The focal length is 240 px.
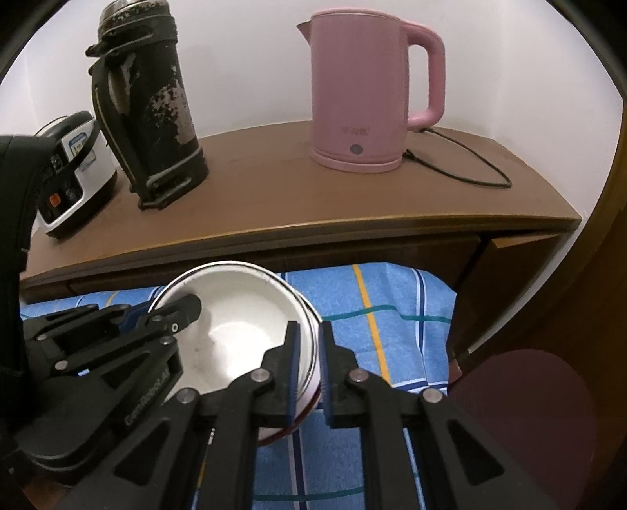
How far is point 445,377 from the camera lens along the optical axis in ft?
0.711

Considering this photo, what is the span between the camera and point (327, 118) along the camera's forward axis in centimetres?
26.9

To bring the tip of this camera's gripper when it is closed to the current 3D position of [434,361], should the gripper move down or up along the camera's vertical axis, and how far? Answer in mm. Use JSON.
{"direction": "down", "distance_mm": 64}

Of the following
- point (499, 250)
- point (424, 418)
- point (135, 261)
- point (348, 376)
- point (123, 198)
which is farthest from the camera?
point (123, 198)

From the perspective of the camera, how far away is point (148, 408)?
61mm

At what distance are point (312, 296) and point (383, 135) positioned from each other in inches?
8.75

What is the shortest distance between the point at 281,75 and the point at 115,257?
48.8 cm

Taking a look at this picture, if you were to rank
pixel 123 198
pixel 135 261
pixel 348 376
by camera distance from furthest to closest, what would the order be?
pixel 123 198
pixel 135 261
pixel 348 376

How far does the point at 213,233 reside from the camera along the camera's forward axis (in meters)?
0.239

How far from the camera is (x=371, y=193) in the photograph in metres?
0.270

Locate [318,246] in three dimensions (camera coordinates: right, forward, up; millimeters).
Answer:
(13, 263, 24)

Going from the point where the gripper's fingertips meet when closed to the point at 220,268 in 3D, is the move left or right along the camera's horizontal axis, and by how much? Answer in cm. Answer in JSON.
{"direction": "left", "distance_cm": 5.7}

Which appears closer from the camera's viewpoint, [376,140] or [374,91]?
[374,91]

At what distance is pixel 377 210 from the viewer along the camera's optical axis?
24.6 cm

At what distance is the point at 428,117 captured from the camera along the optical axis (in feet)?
0.851

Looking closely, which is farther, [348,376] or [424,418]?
[348,376]

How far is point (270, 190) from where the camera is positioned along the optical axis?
0.934ft

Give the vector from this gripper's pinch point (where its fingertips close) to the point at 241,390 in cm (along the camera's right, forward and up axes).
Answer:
(-2.2, -5.9, -0.4)

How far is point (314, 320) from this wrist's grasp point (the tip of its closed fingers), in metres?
0.012

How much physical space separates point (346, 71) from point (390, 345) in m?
0.303

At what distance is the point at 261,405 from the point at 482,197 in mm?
365

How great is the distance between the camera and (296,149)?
0.368 m

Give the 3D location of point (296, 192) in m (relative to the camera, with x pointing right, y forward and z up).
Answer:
(-0.011, 0.277, 0.090)

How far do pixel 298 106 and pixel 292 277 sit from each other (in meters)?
0.445

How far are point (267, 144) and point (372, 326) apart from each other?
36.4 cm

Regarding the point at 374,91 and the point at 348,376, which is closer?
the point at 348,376

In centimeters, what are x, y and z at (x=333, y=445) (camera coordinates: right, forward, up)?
(2.1, 14.7, -13.4)
